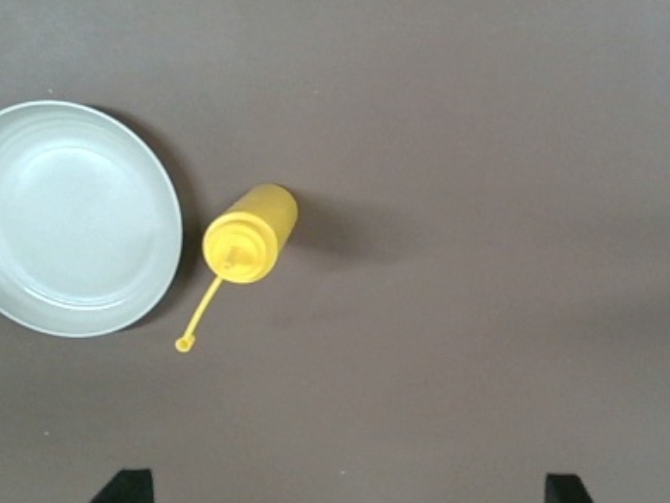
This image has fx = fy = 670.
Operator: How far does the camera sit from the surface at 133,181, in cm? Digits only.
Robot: 57.3
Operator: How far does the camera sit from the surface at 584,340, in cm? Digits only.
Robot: 57.2
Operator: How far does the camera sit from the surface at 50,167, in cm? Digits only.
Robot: 57.8
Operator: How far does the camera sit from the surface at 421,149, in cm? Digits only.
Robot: 54.6
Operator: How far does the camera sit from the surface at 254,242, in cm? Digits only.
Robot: 42.8
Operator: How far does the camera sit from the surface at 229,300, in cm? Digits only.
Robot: 59.8
